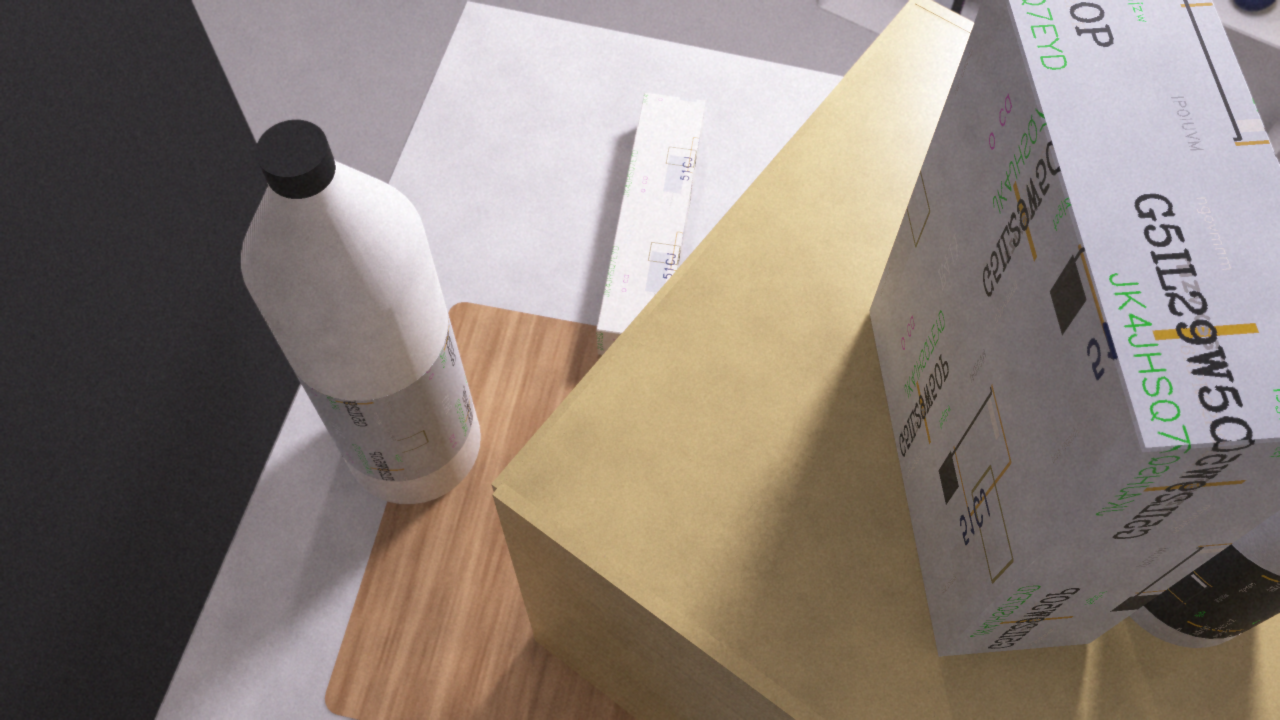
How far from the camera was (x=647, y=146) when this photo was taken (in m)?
0.838

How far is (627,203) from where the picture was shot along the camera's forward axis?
816 millimetres

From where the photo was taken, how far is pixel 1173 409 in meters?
0.282

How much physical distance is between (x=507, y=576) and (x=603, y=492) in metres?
0.259

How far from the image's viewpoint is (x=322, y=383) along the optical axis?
0.601 meters

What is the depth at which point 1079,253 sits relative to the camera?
0.304 m

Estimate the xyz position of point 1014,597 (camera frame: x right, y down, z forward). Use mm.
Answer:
(124, 78, 389)

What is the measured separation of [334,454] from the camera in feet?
2.517

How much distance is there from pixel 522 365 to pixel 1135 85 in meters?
0.524

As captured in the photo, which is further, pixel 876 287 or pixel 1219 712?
pixel 876 287

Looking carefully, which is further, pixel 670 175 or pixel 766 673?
pixel 670 175

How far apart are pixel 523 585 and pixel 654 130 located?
37.8cm

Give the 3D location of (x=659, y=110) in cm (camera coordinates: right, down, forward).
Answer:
(1.4, -18.1, 85.3)

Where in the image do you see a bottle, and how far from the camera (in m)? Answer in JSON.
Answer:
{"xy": [360, 317], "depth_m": 0.545}

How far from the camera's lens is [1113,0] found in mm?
342

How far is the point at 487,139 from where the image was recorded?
88.5 cm

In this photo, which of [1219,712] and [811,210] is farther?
[811,210]

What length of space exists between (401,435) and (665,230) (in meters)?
0.248
